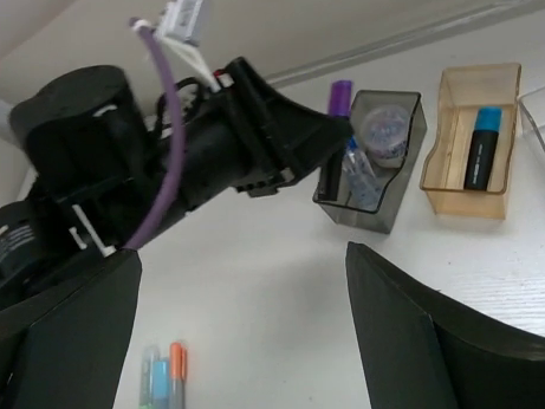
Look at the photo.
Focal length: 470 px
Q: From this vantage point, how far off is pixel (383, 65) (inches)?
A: 25.9 inches.
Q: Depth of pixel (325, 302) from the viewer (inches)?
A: 21.1 inches.
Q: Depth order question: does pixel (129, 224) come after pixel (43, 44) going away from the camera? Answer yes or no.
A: No.
